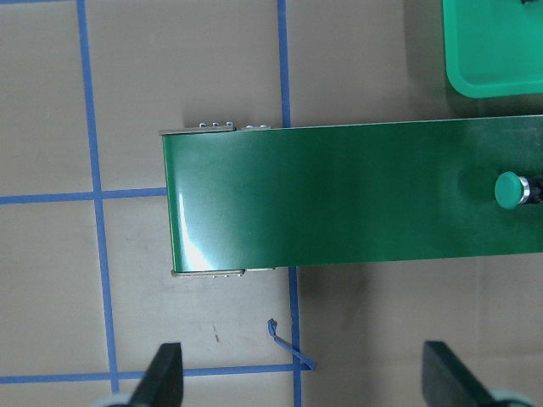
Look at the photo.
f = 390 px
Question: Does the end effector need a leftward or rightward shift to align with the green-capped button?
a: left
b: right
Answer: b

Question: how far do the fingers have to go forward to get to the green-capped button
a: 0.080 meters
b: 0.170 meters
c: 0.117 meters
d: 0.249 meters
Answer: d

